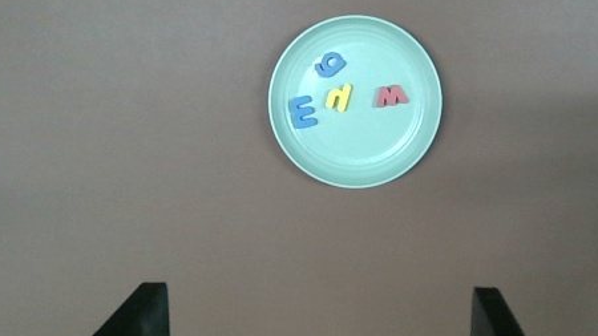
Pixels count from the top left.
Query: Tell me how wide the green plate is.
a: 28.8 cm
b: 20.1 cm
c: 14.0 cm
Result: b
